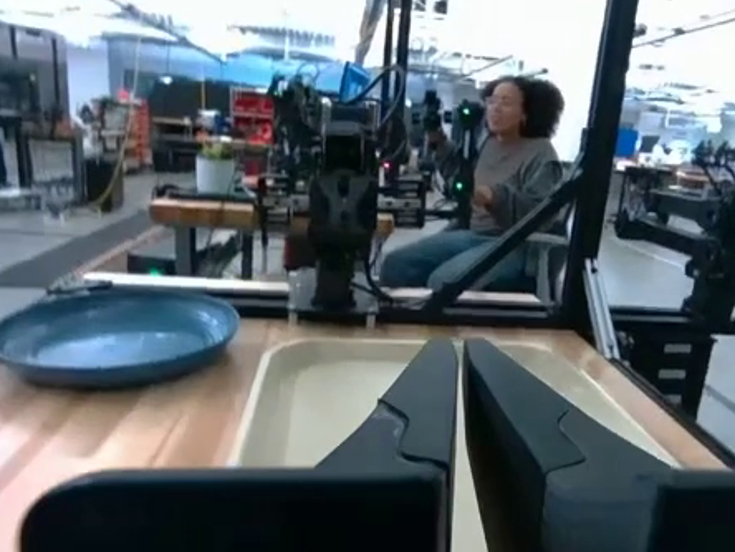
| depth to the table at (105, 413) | 50.6 cm |
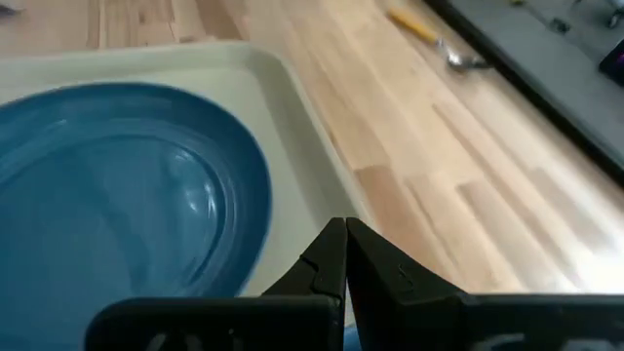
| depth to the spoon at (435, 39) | 46.5 cm |
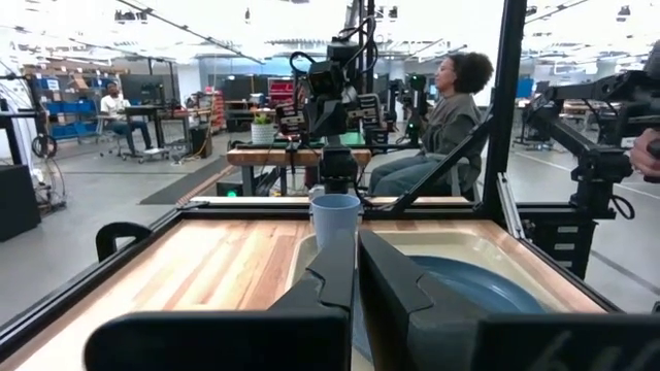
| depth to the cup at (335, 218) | 53.0 cm |
